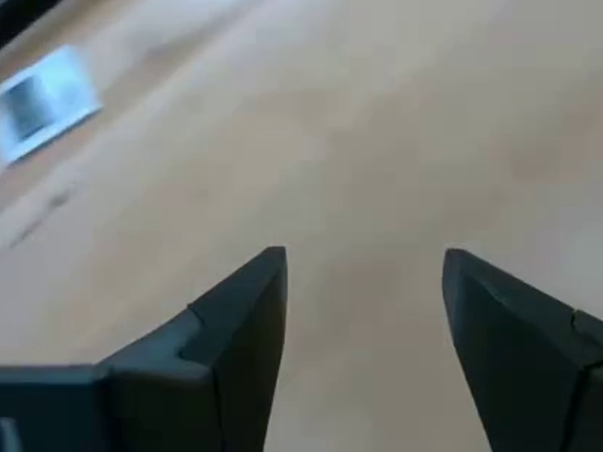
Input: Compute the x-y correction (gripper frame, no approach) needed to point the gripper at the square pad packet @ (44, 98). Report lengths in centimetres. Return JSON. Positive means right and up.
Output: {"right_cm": -17.1, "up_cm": 1.6}
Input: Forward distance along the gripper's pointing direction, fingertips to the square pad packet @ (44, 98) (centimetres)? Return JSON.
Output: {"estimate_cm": 17.0}
